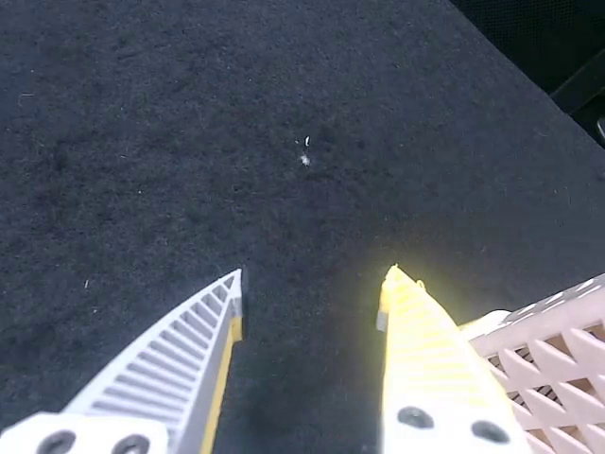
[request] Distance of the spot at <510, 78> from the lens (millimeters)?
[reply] 369 millimeters
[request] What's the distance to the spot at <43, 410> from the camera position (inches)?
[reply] 5.8 inches
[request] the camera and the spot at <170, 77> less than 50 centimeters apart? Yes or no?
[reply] Yes
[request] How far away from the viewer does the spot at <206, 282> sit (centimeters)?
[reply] 18.9 centimeters
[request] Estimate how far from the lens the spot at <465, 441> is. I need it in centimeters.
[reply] 7.1 centimeters
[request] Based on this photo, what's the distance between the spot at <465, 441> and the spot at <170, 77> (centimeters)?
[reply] 22.1 centimeters
